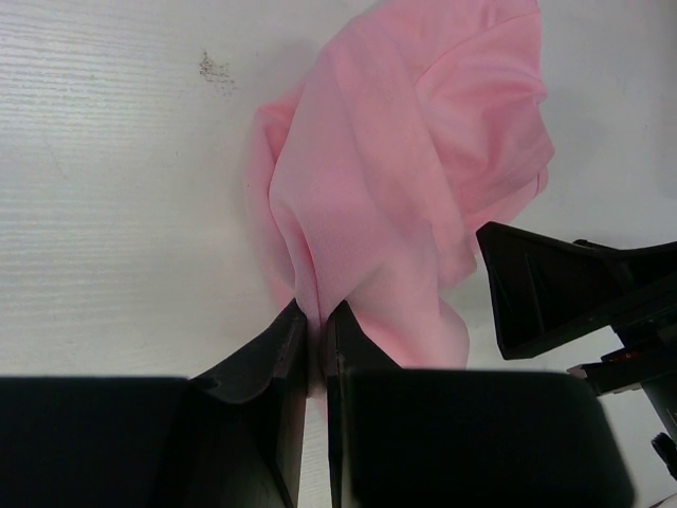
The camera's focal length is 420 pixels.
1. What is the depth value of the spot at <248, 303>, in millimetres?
245
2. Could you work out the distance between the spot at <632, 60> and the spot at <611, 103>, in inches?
1.6
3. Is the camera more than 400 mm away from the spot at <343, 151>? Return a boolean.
False
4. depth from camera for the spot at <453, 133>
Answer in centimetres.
25.4
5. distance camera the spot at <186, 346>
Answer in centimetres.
23.4
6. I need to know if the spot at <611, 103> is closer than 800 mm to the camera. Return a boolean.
True
